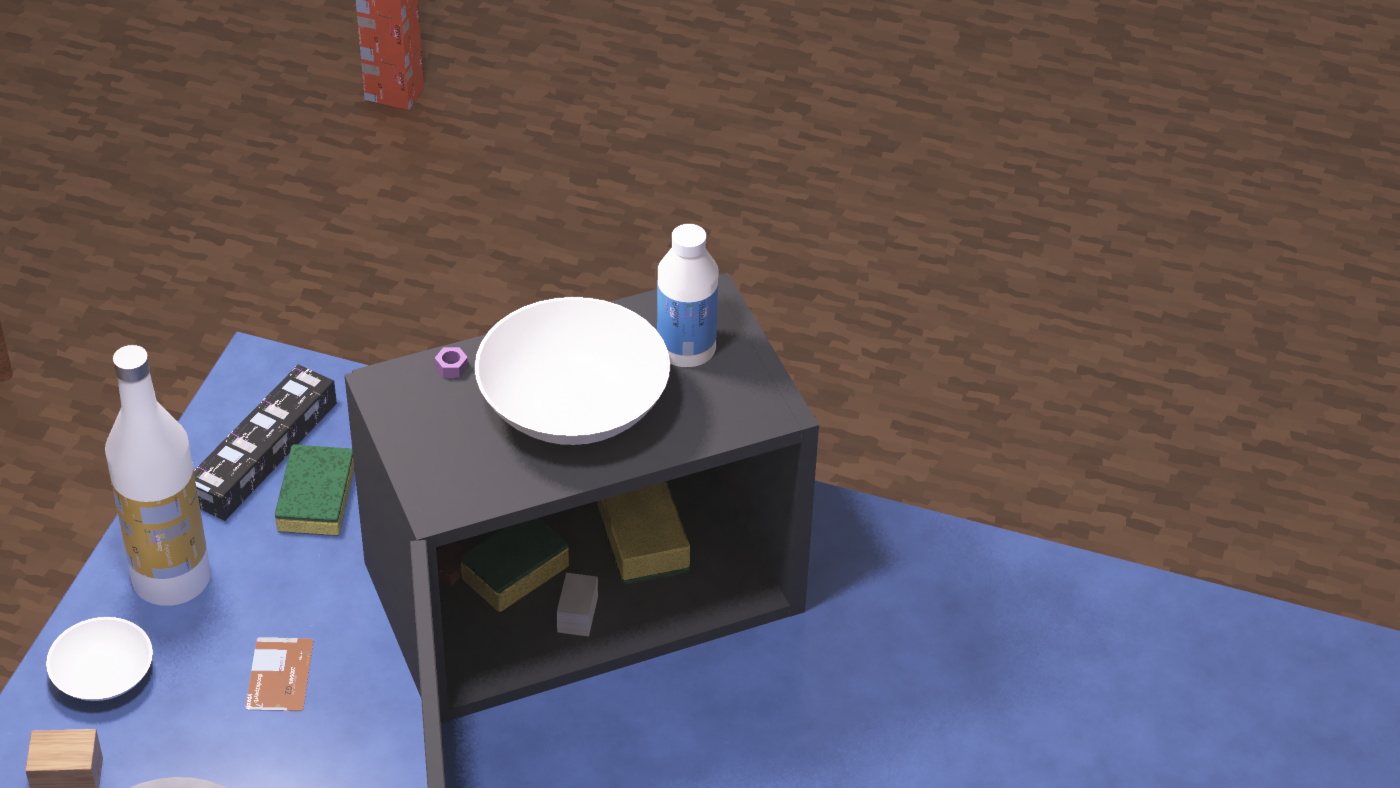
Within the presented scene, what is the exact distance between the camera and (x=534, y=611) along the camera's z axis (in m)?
2.56

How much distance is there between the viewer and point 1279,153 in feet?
14.63

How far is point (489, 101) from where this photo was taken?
14.806 ft

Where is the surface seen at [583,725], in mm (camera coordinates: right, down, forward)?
(-108, 308, 2490)

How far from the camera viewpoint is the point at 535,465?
2.36m

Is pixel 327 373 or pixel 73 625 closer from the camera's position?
pixel 73 625

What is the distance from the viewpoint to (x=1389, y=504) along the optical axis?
3.92m

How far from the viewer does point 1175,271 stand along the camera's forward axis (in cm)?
425.4

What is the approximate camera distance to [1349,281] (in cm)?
424.6

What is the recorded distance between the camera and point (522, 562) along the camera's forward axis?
2560 mm

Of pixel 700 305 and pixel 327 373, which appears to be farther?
pixel 327 373

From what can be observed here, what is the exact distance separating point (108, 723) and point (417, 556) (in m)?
0.40

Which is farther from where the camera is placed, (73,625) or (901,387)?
(901,387)

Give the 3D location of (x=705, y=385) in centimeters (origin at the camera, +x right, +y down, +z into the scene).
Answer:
(0.5, -0.8, 243.4)

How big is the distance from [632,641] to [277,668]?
33.6cm

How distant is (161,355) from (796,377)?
96.7 cm

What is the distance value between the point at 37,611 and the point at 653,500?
1427mm
